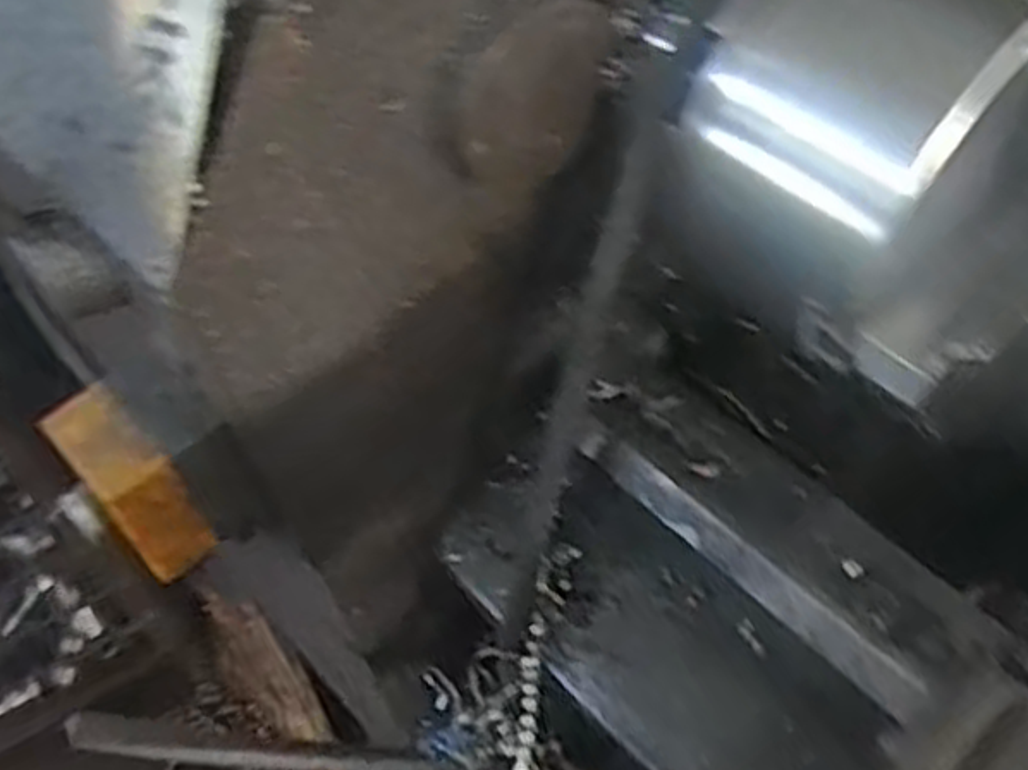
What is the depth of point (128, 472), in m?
0.555
